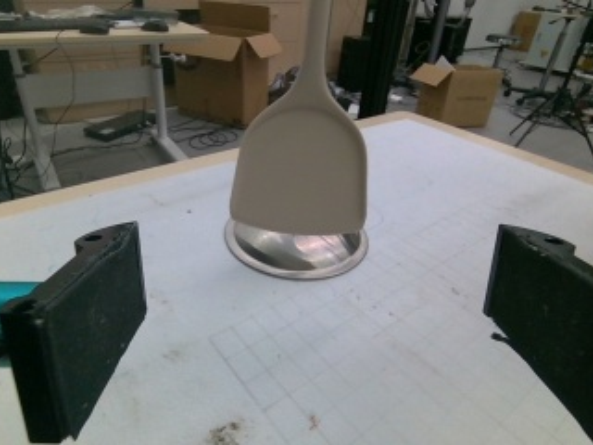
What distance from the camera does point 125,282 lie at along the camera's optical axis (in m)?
0.084

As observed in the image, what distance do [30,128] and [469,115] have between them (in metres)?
2.650

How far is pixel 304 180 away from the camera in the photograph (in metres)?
0.288

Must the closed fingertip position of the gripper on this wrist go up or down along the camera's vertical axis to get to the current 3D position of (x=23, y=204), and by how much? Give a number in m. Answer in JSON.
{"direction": "up", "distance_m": 0.027}

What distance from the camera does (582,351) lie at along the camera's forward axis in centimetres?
7.1

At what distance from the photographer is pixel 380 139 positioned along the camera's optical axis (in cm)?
68.8

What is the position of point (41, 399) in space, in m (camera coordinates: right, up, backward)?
(-0.039, -0.027, -0.059)

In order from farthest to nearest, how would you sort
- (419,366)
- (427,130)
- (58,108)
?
(58,108), (427,130), (419,366)

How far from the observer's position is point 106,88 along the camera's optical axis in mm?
1861

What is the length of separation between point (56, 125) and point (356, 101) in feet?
6.606

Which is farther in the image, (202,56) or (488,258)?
(202,56)

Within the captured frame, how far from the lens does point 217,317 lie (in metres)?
0.316

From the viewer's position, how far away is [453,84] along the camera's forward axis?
265.3cm

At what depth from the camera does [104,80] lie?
183.6 cm

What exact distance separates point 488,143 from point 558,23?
429.7 cm

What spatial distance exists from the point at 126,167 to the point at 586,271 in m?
2.053

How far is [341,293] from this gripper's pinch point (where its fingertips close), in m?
0.249

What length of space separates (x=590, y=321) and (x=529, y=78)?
4.746 m

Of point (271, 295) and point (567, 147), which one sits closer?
point (271, 295)

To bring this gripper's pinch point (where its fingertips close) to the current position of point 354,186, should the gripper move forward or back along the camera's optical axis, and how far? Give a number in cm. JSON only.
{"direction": "forward", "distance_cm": 17.6}

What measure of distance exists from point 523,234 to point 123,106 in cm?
275.3

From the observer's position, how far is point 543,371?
3.15 inches

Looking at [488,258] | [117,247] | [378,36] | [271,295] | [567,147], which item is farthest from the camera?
[567,147]

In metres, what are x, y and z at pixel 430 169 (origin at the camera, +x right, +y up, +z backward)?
(0.195, 0.077, -0.599)

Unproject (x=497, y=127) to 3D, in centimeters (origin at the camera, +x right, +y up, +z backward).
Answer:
(142.2, 67.8, -292.5)

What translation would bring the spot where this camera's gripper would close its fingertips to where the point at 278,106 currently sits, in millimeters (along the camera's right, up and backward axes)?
(-16, 87, -163)

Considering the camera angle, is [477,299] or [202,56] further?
[202,56]
